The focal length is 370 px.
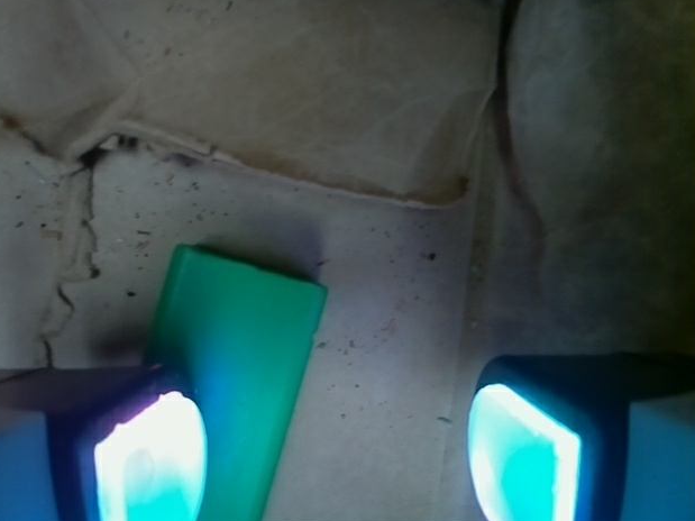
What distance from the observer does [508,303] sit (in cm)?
9.3

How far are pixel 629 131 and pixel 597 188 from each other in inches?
0.47

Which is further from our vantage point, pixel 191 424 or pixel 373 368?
pixel 373 368

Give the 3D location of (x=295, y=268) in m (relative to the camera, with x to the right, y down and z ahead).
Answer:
(-0.012, 0.002, 0.084)

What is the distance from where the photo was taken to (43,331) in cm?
7.1

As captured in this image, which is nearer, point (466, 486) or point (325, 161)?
point (325, 161)

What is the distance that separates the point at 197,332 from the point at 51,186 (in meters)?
0.04

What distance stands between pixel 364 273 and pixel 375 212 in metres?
0.01

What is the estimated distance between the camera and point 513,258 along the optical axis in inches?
3.63

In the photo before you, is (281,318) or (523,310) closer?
(281,318)

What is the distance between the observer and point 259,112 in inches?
2.77

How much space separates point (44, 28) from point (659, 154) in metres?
0.12

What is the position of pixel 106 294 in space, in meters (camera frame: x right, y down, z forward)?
(-0.050, 0.007, 0.073)

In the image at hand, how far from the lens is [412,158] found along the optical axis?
76 millimetres

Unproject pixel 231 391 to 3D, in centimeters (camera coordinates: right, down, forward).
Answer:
(-2.1, 2.4, 6.6)

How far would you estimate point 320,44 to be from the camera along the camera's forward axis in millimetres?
73

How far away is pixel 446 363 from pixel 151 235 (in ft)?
0.24

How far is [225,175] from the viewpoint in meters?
0.08

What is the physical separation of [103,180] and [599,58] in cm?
10.1

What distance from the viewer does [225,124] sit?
0.07m

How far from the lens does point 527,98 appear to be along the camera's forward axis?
0.257ft
